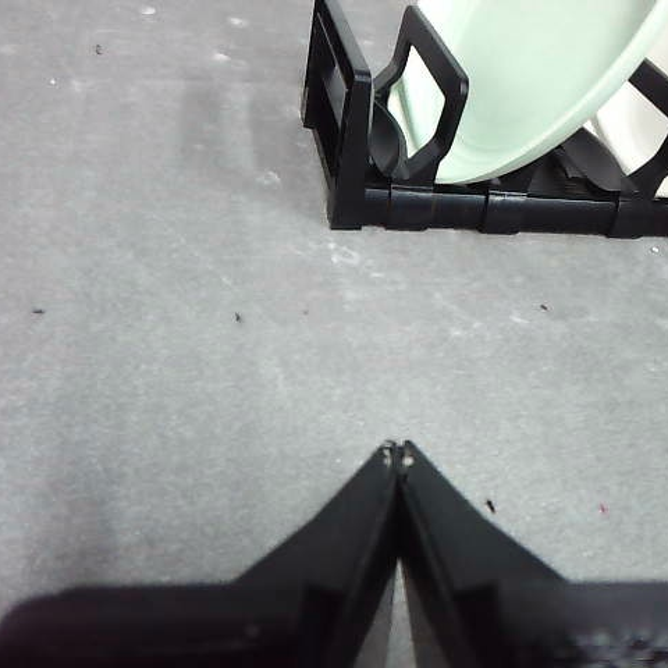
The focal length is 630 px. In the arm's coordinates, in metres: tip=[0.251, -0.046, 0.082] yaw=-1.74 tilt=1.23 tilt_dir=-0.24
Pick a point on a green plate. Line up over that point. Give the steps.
Green plate: pixel (535, 78)
Where the gripper would land: (342, 630)
Offset right in the image: about 0.068 m
Offset up in the image: about 0.242 m
Image right, in the arm's axes = (cos(yaw), sin(yaw)) = (cos(-1.74), sin(-1.74)) = (-0.168, -0.986)
Image up, in the arm's axes = (-sin(yaw), cos(yaw)) = (0.986, -0.168)
Move = offset right * image right + offset up * image up = 0.068 * (-0.168, -0.986) + 0.242 * (0.986, -0.168) = (0.227, -0.108) m
New position = tip + move = (0.251, -0.046) + (0.227, -0.108) = (0.478, -0.154) m
Length of the move = sqrt(0.227^2 + (-0.108)^2) = 0.251 m
Lined up before moving (within 0.02 m)? 0.251 >= 0.02, so no
